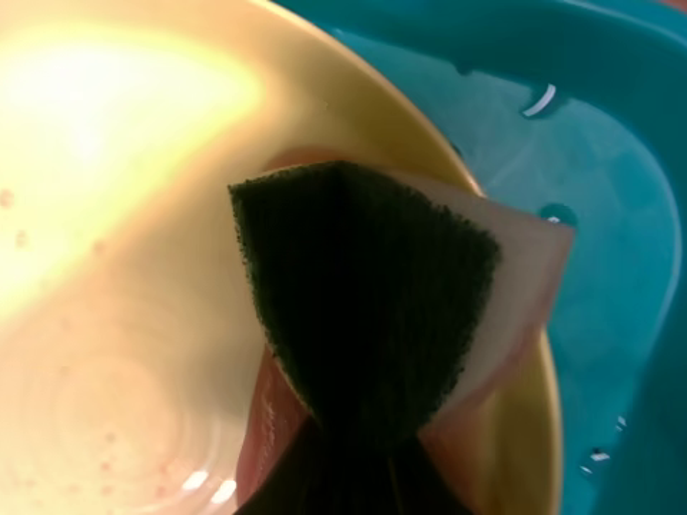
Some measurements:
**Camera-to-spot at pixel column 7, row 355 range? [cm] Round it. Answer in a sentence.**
The spot at pixel column 7, row 355 is at a depth of 11 centimetres.

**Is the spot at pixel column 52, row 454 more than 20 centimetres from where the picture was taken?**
No.

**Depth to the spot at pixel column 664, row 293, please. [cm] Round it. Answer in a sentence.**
In camera coordinates, the spot at pixel column 664, row 293 has a depth of 10 centimetres.

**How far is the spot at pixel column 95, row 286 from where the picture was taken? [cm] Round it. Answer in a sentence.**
The spot at pixel column 95, row 286 is at a depth of 11 centimetres.

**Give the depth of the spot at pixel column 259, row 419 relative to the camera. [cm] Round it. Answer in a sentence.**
Along the camera's viewing axis, the spot at pixel column 259, row 419 is 11 centimetres out.

